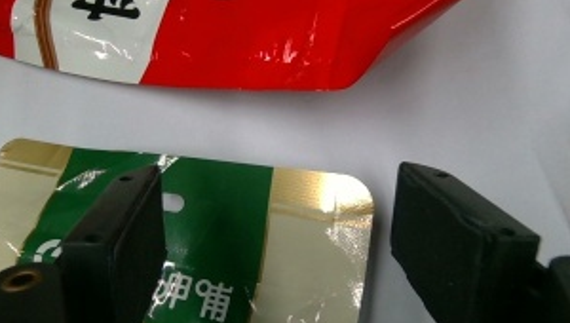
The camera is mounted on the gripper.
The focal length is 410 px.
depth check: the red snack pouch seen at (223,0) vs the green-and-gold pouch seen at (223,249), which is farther Farther: the red snack pouch
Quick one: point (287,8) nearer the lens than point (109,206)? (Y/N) N
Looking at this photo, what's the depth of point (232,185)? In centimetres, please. Roughly 11.3 cm.
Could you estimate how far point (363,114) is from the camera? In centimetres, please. About 12.4 cm.
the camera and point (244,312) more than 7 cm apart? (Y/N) Y
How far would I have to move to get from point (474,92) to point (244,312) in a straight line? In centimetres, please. About 8.8 cm, straight-line.
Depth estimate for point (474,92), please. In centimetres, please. Looks like 12.3 cm.
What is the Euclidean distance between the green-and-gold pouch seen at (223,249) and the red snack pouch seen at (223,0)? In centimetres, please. I'd say 8.2 cm.
